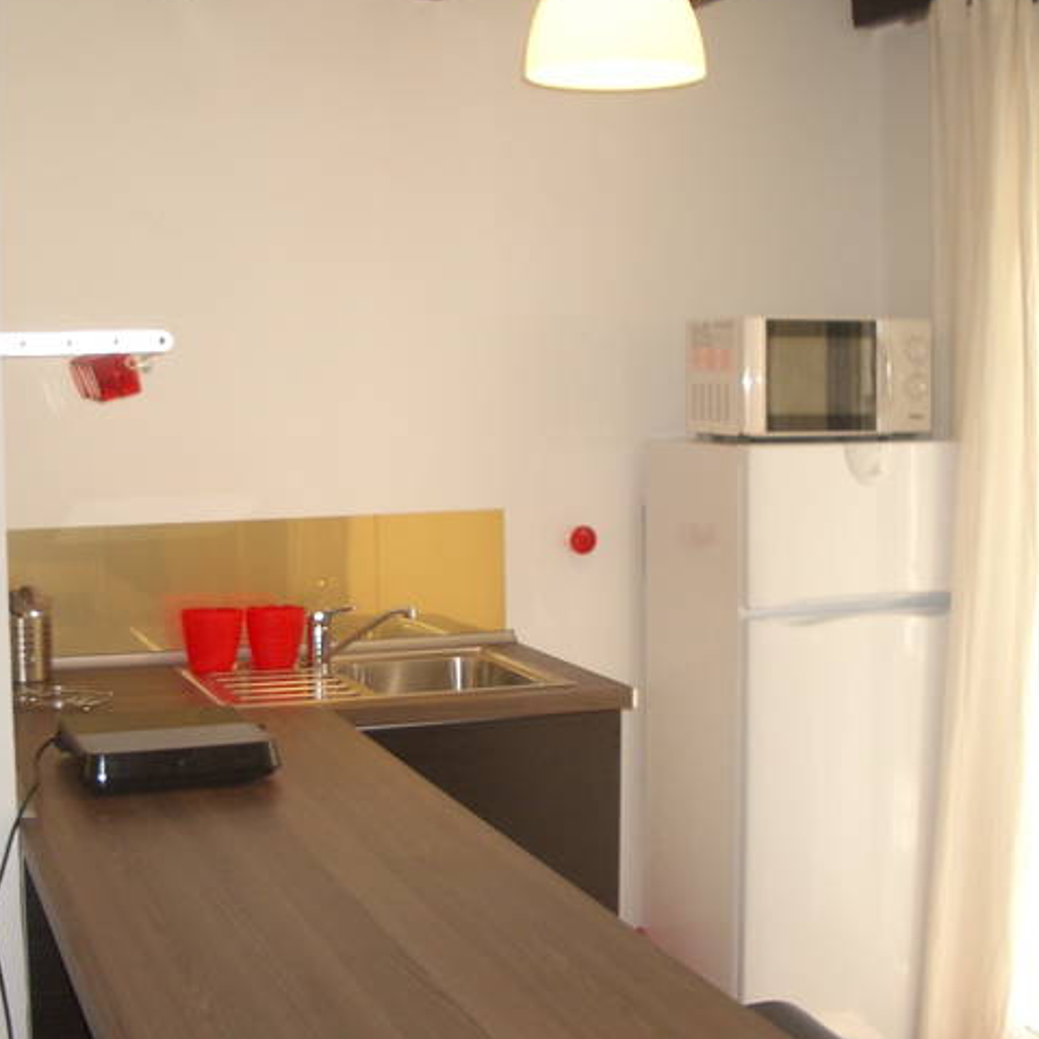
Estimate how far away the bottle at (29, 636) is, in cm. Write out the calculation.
Endpoints: (29, 585), (33, 688)
Physical size ≈ 20.6 cm
Size in the image = √((33 - 29)² + (688 - 585)²) = 103 px
Focal length ≈ 1730 px
Distance = focal length · physical size / size in the image = 1730 · 20.6 / 103 = 346.0 cm
